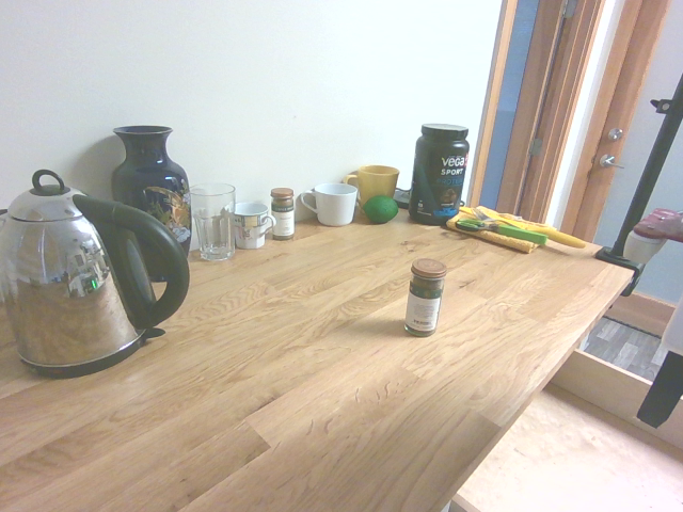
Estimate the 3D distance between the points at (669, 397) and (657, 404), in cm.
1.4
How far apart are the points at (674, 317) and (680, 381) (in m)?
0.082
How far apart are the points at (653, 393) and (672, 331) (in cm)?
9.5
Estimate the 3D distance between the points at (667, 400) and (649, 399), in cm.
1.4
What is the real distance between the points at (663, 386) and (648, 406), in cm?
2.9
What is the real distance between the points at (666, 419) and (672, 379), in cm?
4.5
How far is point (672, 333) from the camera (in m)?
0.308
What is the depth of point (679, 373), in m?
0.347
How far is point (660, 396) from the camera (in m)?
0.366
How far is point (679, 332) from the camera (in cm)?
30.6
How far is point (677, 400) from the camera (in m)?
0.357
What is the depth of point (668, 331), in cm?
31.1
